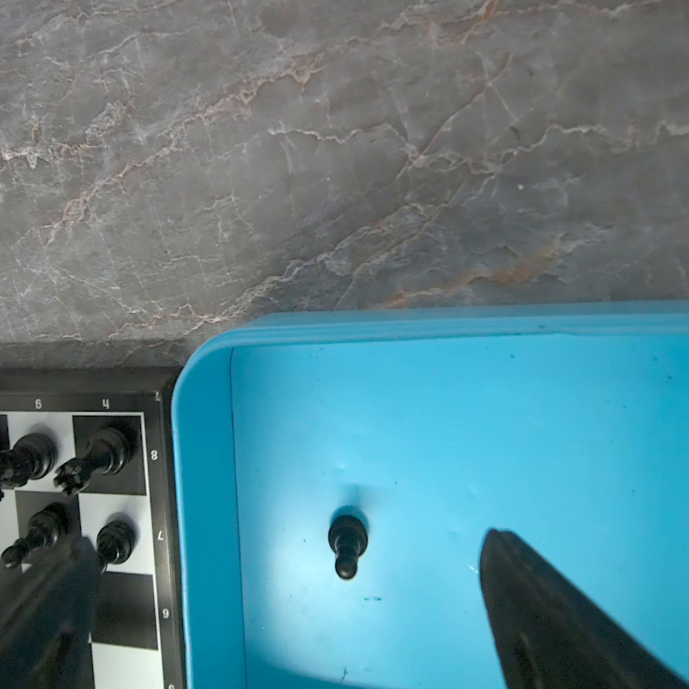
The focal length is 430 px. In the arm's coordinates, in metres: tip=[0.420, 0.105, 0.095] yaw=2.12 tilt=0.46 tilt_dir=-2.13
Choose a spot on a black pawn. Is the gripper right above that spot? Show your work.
Black pawn: pixel (346, 543)
Spot straight below the gripper: (326, 431)
Error right in the picture ~ 0.009 m
Error up in the picture ~ -0.036 m
Picture right, in the arm's axes = (cos(yaw), sin(yaw)) = (cos(2.12), sin(2.12)) = (-0.522, 0.853)
Picture up, in the arm's axes = (-sin(yaw), cos(yaw)) = (-0.853, -0.522)
Move = error right * picture right + error up * picture up = 0.009 * (-0.522, 0.853) + (-0.036) * (-0.853, -0.522) = (0.026, 0.026) m
New position = tip + move = (0.420, 0.105) + (0.026, 0.026) = (0.446, 0.131) m
Distance to move = sqrt(0.026**2 + 0.026**2) = 0.037 m
Lined up (within 0.02 m)? 0.037 >= 0.02, so no
